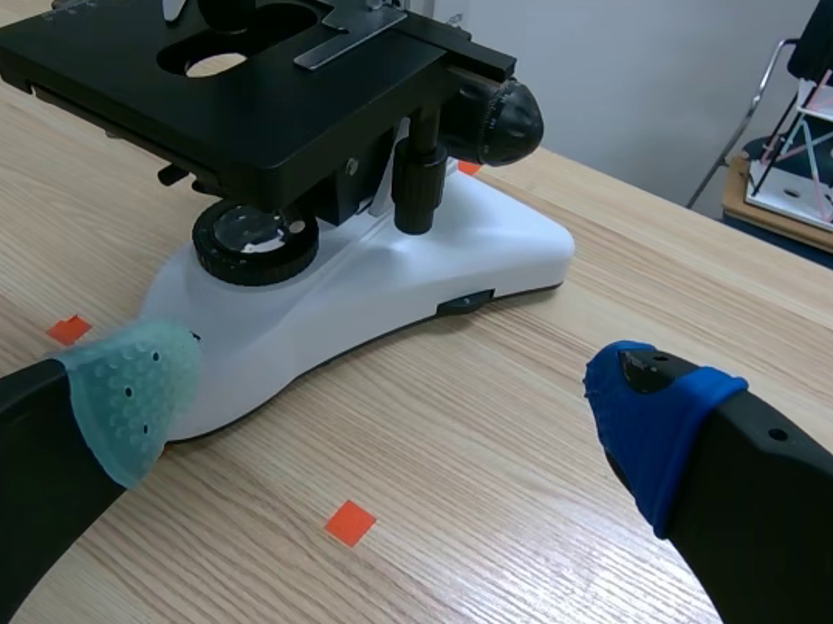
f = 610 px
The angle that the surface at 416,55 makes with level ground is 5 degrees.
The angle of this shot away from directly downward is 43 degrees.
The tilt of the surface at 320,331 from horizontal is 87 degrees.
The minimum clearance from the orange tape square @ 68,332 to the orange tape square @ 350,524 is 19.6 centimetres.
